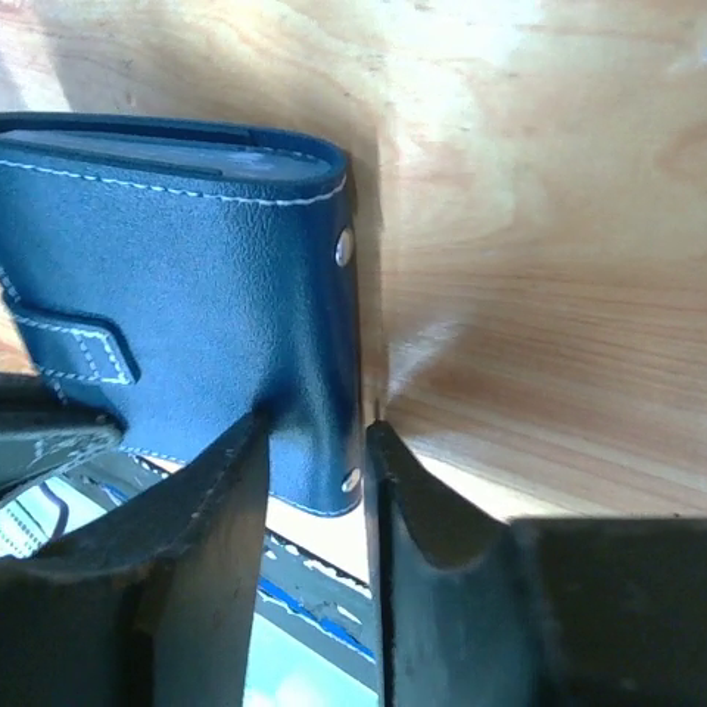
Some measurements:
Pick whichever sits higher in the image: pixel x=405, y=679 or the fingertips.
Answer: the fingertips
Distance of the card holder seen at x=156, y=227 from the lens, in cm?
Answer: 10.8cm
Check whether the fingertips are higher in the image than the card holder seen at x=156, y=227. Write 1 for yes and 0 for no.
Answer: 0
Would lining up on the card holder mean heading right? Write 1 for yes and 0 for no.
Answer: 0
